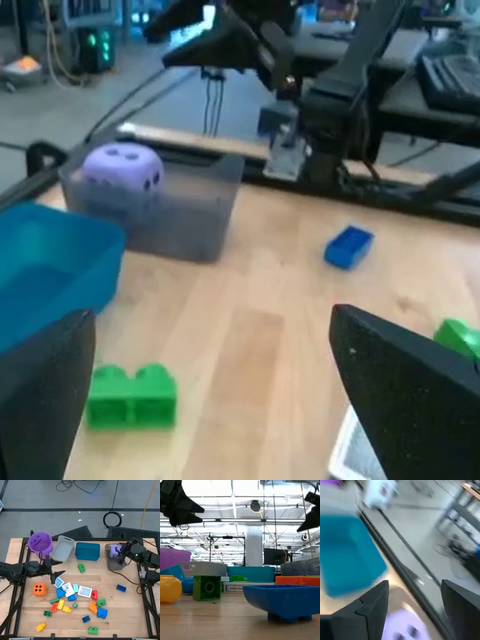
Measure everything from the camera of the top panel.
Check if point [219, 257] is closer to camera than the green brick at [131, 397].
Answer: No
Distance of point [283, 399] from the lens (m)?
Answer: 0.340 m
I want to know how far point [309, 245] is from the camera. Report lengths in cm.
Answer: 54.2 cm
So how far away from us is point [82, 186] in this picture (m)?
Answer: 0.436 m
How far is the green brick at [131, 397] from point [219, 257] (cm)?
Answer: 23.2 cm
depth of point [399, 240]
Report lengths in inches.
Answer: 22.9 in
